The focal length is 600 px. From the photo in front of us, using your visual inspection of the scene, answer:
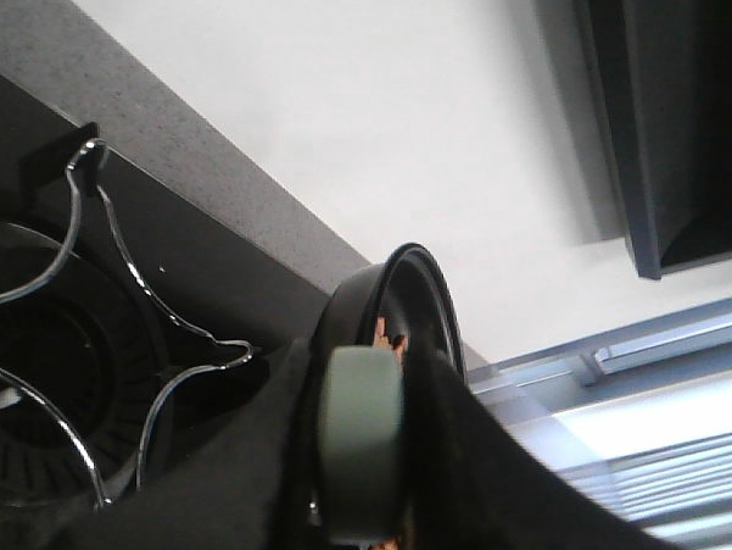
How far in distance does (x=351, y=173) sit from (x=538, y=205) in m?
0.238

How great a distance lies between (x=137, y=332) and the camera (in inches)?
11.84

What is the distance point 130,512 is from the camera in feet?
0.205

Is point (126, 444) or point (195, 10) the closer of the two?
point (126, 444)

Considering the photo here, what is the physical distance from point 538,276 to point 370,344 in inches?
28.92

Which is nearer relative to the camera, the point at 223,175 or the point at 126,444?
the point at 126,444

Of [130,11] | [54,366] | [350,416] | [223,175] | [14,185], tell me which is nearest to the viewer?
[350,416]

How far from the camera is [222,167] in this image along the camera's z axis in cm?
51.5

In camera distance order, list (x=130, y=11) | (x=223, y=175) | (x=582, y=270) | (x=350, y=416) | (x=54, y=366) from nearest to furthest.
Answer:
(x=350, y=416)
(x=54, y=366)
(x=130, y=11)
(x=223, y=175)
(x=582, y=270)

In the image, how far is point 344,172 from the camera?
1.977ft

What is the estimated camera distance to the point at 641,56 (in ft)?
1.566

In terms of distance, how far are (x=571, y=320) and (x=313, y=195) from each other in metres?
0.599

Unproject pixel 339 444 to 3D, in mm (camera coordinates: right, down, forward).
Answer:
(-4, 27, 96)

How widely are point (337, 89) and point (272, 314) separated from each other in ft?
0.647

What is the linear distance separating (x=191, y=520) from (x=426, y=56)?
46.3 centimetres

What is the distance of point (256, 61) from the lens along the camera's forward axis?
18.10 inches

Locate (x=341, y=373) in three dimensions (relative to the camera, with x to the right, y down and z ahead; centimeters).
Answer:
(-0.4, 1.7, 10.5)

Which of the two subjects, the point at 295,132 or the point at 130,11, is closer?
the point at 130,11

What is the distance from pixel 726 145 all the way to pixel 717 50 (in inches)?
5.54

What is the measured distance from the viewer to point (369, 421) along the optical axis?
0.098 metres

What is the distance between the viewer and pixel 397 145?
0.571 meters

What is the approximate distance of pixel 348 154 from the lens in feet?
1.893

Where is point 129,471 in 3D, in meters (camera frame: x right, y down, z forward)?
(-0.105, 0.087, 0.272)
